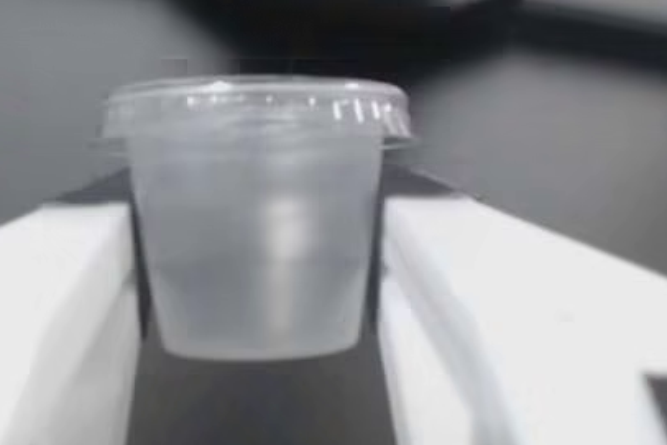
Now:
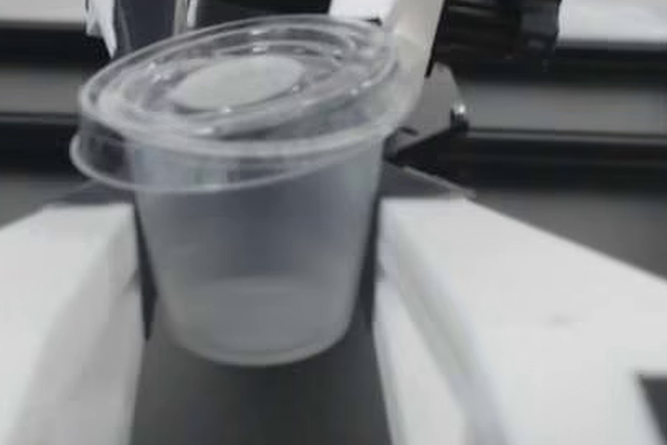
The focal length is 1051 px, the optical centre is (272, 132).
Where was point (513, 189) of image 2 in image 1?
[566, 60]
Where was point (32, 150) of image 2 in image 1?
out of view
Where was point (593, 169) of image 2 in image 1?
[652, 52]
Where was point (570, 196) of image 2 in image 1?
[626, 75]
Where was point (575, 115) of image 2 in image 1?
out of view
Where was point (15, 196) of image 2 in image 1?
out of view
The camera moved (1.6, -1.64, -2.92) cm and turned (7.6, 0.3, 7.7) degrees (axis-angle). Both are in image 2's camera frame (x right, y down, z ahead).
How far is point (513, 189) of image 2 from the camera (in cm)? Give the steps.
In image 1: (566, 60)
Lens distortion: small
With the camera's turn undone = (566, 60) rotated by (-7.6, -0.3, -7.7) degrees = (556, 161)
Disparity in x = 556 - 513 = 43 px
Pixels from centre = 556 - 272 = 284 px
Depth = (focal length × move right - pixels from centre × move ahead) / disparity = (1051 × 1.6 - 284 × (-2.92)) / 43 = (1681.6 - (-829.28)) / 43 = 2510.88 / 43 = 58.4 cm
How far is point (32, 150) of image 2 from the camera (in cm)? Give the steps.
In image 1: out of view, so can't triangulate
Estimated depth ≈ 60.7 cm
